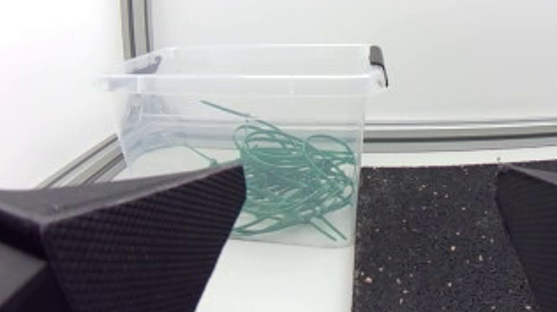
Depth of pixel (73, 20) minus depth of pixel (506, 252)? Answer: In this image, pixel (73, 20) is behind pixel (506, 252) by roughly 175 mm.
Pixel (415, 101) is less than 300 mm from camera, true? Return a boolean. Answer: False
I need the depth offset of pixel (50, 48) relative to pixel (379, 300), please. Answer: Pixel (50, 48) sits deeper in the scene than pixel (379, 300), by 160 mm.
